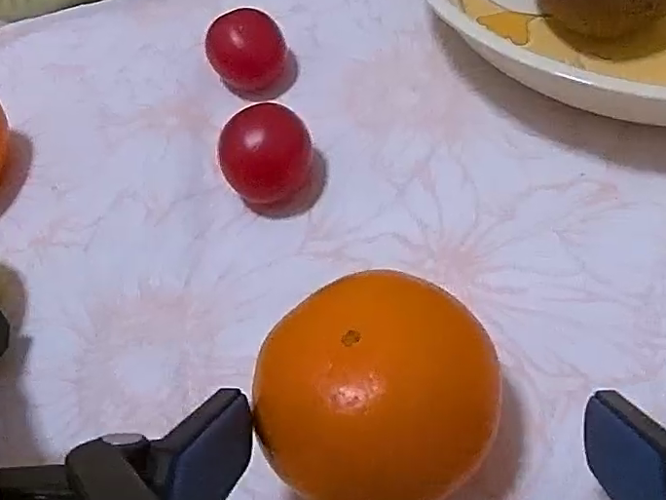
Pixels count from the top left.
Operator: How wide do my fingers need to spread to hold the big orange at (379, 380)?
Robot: The big orange at (379, 380) is roughly 57 mm across.
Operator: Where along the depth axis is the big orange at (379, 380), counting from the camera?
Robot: The camera's distance to the big orange at (379, 380) comes out to 149 mm.
